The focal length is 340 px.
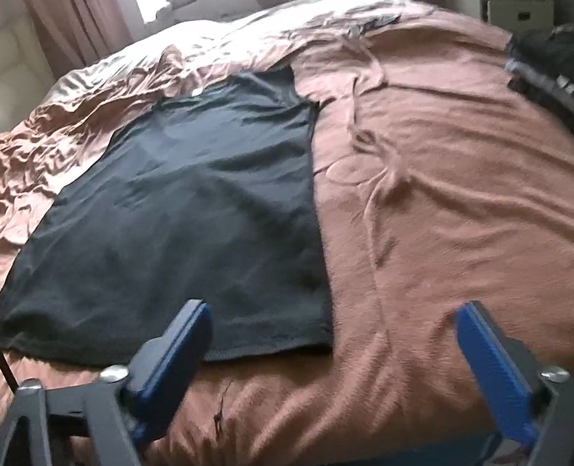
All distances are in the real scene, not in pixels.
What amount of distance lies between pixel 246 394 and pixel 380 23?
783 millimetres

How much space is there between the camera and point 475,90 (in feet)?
1.374

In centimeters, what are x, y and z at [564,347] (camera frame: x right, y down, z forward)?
(17.5, 7.8, 16.1)

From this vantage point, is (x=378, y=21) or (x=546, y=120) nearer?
(x=546, y=120)

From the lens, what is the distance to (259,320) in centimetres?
24.7

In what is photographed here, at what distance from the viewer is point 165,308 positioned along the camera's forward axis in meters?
0.289

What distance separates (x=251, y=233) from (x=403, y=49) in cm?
52.6

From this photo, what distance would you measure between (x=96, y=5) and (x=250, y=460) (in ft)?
6.352

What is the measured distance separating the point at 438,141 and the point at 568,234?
18.7 centimetres

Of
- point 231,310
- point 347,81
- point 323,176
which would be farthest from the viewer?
point 347,81

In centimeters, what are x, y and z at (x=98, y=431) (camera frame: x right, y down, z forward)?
(-4.4, 4.4, 6.0)

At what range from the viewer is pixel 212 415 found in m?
0.198

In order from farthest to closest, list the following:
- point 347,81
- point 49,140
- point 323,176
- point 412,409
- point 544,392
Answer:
point 49,140 > point 347,81 > point 323,176 > point 412,409 > point 544,392

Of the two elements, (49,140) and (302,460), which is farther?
(49,140)

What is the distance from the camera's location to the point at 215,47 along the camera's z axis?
1.044 metres

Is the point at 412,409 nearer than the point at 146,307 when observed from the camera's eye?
Yes

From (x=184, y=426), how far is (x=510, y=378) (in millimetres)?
200

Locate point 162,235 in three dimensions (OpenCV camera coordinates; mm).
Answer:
(-143, 4, 378)

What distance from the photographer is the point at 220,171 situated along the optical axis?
43.4cm

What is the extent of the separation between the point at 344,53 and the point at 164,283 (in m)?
0.593

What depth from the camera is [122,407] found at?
7.1 centimetres

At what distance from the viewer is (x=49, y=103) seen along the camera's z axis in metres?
1.061

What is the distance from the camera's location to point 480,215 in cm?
26.9
